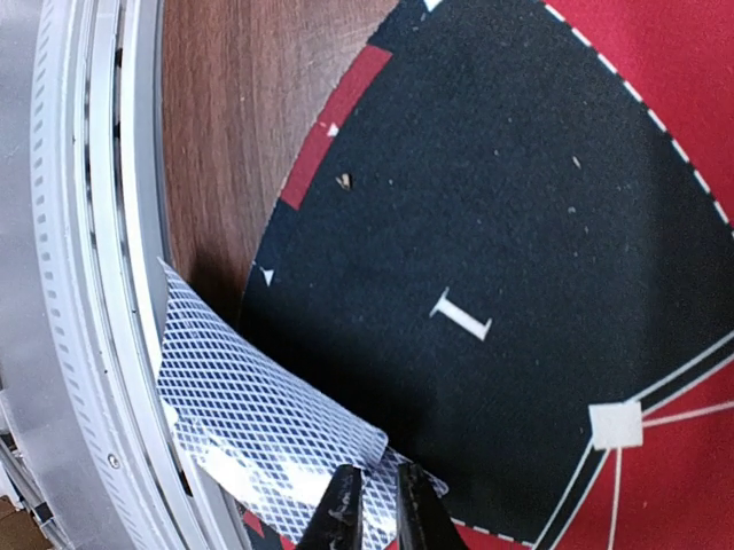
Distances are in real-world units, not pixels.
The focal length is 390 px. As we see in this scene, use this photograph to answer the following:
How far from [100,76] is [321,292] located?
14.6cm

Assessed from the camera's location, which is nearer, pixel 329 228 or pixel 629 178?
pixel 629 178

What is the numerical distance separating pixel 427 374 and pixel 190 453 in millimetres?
78

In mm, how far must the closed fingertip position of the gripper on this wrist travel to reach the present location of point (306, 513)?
23

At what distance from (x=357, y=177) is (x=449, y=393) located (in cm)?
5.5

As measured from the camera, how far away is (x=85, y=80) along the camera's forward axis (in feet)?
0.45

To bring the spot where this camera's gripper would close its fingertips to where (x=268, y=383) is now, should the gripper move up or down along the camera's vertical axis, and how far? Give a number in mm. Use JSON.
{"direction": "up", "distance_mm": 26}

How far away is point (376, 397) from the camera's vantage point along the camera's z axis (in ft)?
0.32

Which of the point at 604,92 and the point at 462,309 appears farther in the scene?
the point at 462,309

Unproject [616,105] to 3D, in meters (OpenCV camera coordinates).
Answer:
(0.048, -0.033, 0.062)

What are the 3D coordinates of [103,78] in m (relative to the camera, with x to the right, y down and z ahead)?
(-0.117, -0.084, 0.128)

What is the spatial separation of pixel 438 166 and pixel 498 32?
0.03m

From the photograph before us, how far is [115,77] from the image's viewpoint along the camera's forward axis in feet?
0.42

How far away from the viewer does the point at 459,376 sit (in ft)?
0.28

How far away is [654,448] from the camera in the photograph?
0.07 m

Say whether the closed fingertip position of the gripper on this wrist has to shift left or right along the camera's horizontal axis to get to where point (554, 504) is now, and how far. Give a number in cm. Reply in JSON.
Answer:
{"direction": "right", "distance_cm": 4.6}

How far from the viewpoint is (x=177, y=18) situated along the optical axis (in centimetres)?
10.6

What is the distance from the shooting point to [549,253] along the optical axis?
7.4 cm

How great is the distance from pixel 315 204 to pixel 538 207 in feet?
0.17

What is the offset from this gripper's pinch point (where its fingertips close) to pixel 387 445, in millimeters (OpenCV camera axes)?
(2, -9, 5)

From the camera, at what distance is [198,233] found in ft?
0.38

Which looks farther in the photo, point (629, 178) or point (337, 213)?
point (337, 213)

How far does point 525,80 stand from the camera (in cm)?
6.9

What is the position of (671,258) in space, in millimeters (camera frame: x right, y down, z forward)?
(60, -3, 63)

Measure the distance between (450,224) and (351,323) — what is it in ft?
0.11
